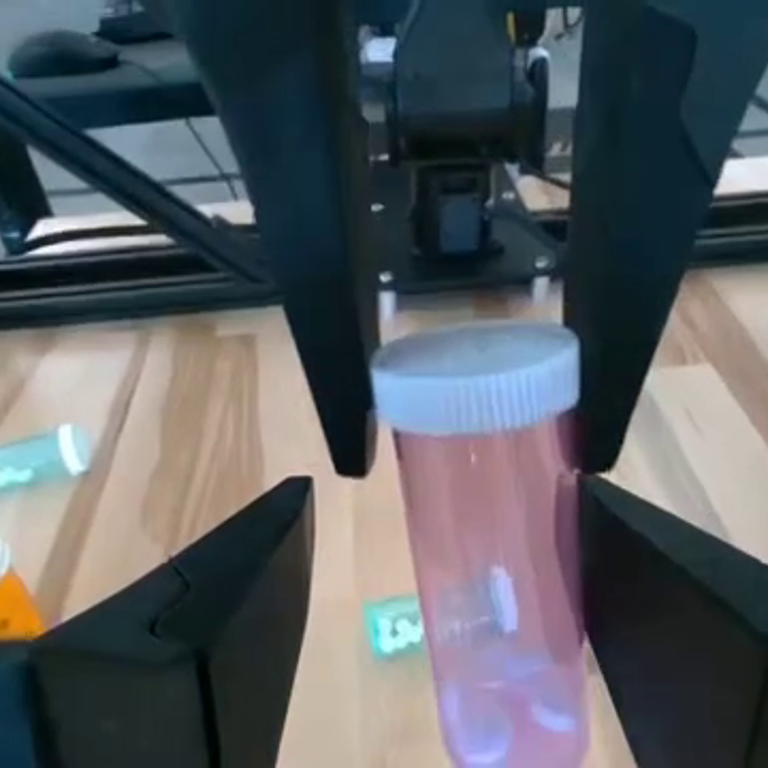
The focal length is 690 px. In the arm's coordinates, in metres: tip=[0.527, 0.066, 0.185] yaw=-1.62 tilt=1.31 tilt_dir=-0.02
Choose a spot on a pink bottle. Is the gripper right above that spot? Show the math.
Pink bottle: at (476, 382)
Going straight down, the gripper lands at: (444, 505)
Error right in the picture ≈ 0.004 m
Error up in the picture ≈ -0.015 m (measured in the arm's xy plane; from this camera angle, the point appears above the landing spot)
Picture right, in the arm's axes = (cos(yaw), sin(yaw)) = (cos(-1.62), sin(-1.62)) = (-0.049, -0.999)
Picture up, in the arm's axes = (-sin(yaw), cos(yaw)) = (0.999, -0.049)
Move = error right × picture right + error up × picture up = 0.004 × (-0.049, -0.999) + (-0.015) × (0.999, -0.049) = (-0.015, -0.003) m
New position = tip + move = (0.527, 0.066) + (-0.015, -0.003) = (0.512, 0.063) m
Distance to move = √((-0.015)² + (-0.003)²) = 0.015 m
Lined up (within 0.02 m)? 0.015 < 0.02, so yes
